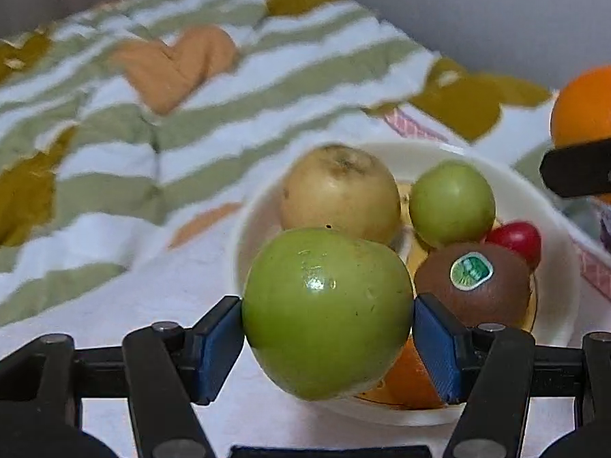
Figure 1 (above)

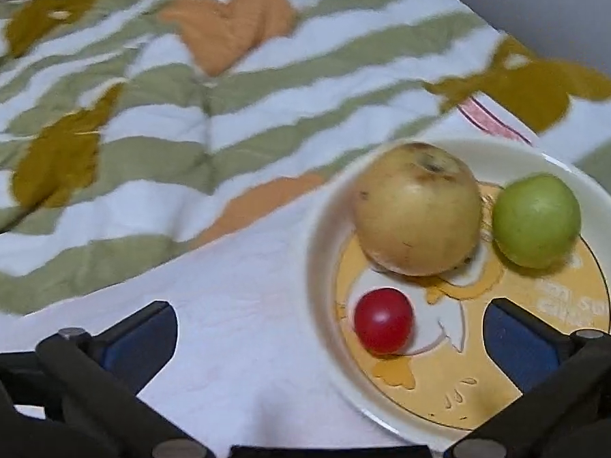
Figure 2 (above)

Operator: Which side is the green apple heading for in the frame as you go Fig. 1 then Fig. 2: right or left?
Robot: right
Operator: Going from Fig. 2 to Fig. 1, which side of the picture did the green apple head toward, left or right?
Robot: left
